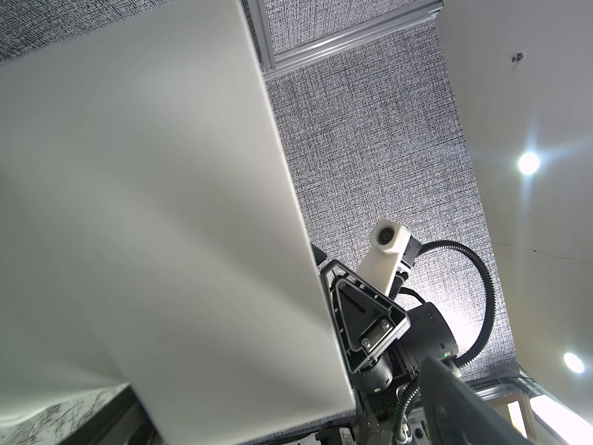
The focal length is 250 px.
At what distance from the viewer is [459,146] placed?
71.3cm

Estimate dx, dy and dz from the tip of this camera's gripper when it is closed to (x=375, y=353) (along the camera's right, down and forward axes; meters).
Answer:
(0.058, 0.036, 0.083)

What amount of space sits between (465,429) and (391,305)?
0.386 feet

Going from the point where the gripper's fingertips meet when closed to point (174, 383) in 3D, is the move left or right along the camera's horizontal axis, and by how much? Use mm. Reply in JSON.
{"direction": "left", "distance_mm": 35}

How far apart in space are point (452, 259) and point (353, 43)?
634 millimetres

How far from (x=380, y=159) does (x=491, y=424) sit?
2.353ft

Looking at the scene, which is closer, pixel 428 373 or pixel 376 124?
pixel 428 373

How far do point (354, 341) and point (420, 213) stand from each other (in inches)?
25.53

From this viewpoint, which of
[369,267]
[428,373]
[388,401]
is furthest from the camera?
[388,401]

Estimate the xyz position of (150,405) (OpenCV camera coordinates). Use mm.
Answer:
(-45, 53, 74)

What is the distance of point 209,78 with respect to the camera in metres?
0.06

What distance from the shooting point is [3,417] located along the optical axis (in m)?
0.09

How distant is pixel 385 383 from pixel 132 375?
26.3cm

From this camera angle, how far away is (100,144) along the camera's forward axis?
5.7 centimetres

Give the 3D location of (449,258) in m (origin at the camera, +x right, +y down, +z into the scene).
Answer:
(0.444, 0.098, 0.732)

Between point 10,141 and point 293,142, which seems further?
point 293,142

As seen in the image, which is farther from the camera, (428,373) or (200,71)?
(428,373)

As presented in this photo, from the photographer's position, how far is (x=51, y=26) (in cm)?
39.9

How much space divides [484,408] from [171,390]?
89mm

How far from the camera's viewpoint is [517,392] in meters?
0.71

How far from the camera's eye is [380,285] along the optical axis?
23.2 centimetres

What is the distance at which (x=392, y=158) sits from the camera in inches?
28.29

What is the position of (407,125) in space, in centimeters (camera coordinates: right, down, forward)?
(31.4, -25.6, 71.2)

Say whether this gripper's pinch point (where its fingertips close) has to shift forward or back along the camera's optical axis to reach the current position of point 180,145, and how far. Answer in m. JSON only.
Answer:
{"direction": "back", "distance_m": 0.037}

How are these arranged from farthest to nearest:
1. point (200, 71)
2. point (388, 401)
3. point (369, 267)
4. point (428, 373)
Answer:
point (388, 401), point (369, 267), point (428, 373), point (200, 71)

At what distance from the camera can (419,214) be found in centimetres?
72.7

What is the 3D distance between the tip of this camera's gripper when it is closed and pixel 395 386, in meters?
0.24
